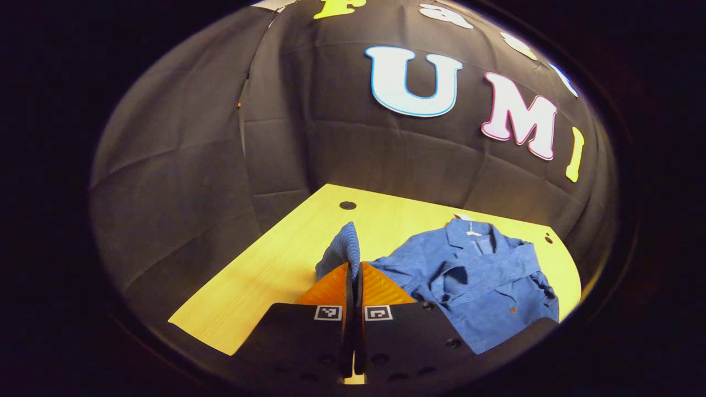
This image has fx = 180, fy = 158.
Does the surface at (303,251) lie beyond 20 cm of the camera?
Yes
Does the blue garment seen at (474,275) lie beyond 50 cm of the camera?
No
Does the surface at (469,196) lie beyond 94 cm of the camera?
No
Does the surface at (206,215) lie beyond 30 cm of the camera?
Yes
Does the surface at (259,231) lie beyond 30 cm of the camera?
Yes
